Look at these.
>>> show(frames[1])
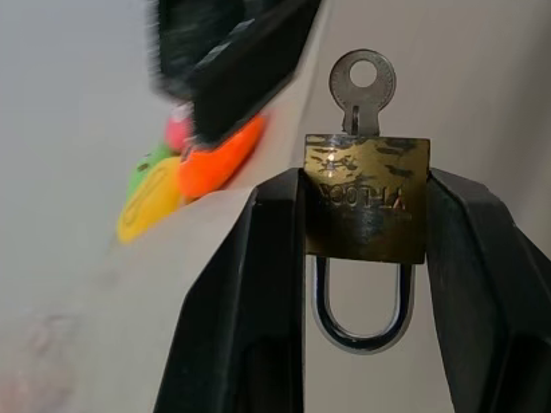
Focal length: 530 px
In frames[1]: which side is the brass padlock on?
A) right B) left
A
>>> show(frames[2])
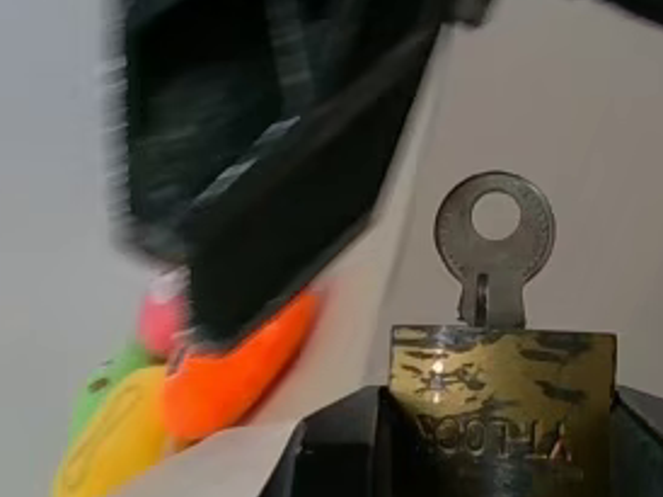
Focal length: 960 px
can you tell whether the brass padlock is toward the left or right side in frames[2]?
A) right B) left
A
